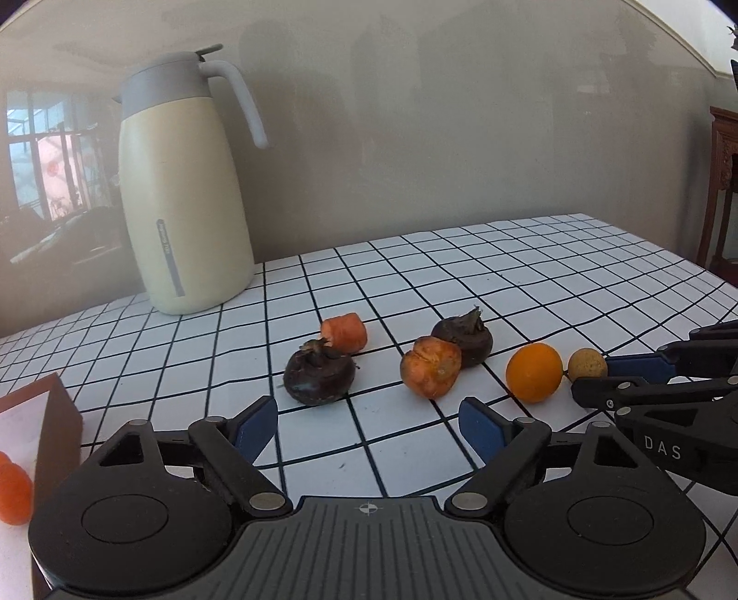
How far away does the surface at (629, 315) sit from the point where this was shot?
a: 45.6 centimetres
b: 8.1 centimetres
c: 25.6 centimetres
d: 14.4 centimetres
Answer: c
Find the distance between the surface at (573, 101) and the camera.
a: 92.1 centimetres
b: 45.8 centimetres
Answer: b
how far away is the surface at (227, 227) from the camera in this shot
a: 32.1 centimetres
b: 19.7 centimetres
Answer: a
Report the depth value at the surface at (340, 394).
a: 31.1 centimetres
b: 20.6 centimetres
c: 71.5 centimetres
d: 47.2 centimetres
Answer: b
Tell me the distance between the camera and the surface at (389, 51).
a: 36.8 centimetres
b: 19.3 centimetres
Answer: a
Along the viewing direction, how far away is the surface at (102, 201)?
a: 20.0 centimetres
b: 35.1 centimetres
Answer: b
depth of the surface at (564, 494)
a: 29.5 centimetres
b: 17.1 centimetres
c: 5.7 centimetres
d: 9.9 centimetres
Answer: c
